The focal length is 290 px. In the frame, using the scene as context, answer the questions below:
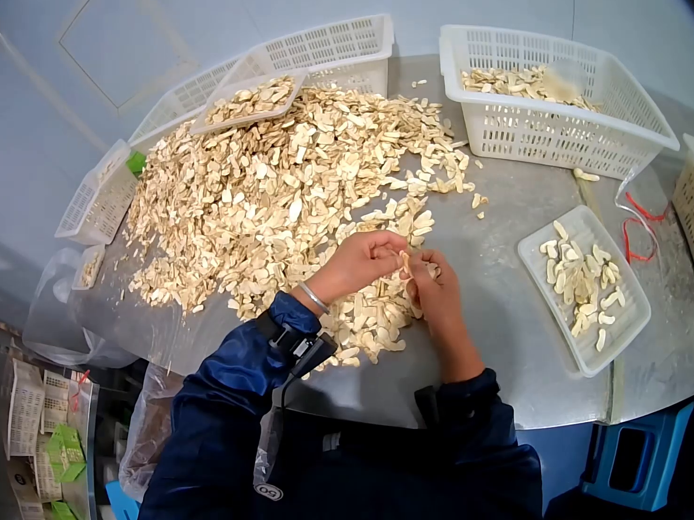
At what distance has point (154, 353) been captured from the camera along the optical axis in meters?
0.595

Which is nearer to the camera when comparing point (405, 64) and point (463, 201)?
point (463, 201)

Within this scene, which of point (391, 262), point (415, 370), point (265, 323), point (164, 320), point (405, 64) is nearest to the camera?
point (265, 323)

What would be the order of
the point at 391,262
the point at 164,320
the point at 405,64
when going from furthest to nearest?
1. the point at 405,64
2. the point at 164,320
3. the point at 391,262

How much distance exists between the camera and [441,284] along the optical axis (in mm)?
369

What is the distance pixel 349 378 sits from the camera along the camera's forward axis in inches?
17.57

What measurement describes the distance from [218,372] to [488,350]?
15.61 inches

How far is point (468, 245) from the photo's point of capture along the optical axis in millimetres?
490

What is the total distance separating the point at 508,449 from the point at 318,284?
1.120 feet

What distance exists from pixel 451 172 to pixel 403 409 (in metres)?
0.465

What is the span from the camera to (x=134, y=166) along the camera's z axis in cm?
110.3

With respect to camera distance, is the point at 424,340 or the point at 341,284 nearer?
the point at 341,284

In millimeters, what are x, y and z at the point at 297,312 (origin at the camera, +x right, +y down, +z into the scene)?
(-59, 63, 341)

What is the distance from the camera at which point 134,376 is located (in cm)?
147.4

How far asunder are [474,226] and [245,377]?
18.07 inches

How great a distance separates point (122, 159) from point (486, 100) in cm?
120.3

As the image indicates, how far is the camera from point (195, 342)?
56.5 centimetres

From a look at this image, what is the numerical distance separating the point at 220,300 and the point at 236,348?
0.305m

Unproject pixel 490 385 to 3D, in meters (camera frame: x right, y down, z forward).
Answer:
(0.190, 0.163, 0.320)

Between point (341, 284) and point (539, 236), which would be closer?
point (341, 284)

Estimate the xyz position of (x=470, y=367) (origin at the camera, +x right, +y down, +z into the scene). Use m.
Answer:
(0.160, 0.137, 0.327)

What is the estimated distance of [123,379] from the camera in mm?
1552

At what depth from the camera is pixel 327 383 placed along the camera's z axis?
17.84 inches
